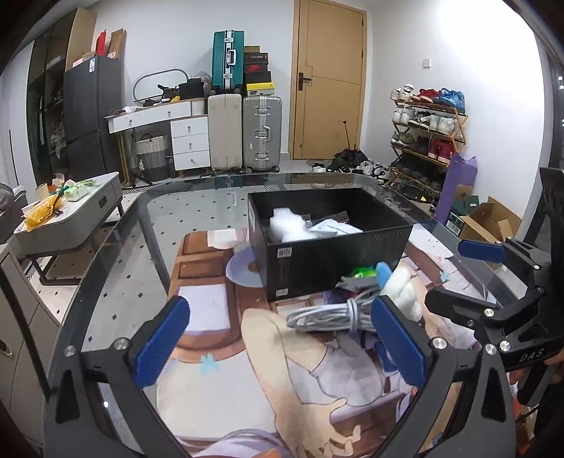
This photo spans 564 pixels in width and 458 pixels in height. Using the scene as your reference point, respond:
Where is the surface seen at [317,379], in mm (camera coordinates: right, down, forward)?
(30, 119, 146)

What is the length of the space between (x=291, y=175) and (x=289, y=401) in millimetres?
553

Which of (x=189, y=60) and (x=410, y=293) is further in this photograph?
(x=189, y=60)

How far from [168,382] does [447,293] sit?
219 millimetres

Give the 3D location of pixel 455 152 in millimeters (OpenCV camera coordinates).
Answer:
(1162, -541, 1007)

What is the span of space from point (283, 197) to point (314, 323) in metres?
0.17

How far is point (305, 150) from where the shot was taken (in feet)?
7.93

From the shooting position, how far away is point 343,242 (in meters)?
0.20

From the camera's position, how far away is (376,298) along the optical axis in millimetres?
102

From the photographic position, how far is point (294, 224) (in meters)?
0.25

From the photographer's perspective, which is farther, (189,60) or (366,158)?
(366,158)

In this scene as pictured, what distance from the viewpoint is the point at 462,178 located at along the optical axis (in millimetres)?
1004

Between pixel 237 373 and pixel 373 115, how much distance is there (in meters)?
2.78

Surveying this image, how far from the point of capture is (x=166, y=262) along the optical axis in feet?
0.90

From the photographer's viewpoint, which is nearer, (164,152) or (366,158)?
(164,152)

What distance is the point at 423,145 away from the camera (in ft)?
4.42

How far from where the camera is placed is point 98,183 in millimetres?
833

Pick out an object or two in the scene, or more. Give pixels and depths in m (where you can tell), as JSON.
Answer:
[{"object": "coiled white cable", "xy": [327, 315]}, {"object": "table", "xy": [116, 282], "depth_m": 0.230}]
